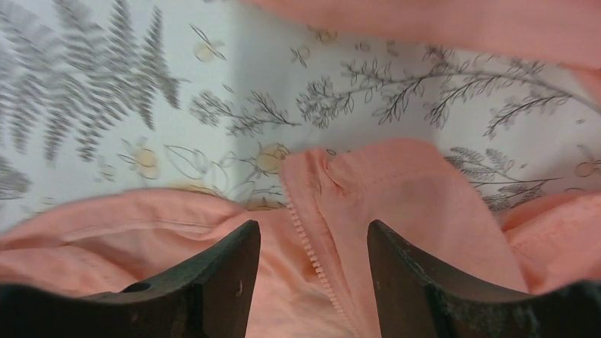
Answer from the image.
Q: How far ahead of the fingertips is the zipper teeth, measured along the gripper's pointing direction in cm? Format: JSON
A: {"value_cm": 1.2}
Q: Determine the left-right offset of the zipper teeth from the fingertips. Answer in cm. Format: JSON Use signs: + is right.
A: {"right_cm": -0.6}
